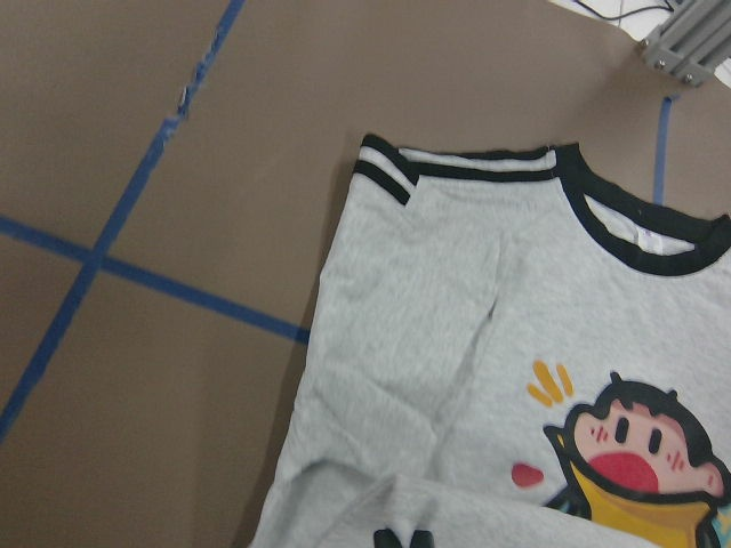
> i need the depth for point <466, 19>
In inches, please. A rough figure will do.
19 in
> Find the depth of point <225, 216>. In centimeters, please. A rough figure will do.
37 cm
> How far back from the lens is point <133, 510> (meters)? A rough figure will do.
0.29 m
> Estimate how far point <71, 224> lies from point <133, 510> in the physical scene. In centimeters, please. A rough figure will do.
18 cm
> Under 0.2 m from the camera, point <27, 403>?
no
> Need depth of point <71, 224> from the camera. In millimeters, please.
340 mm
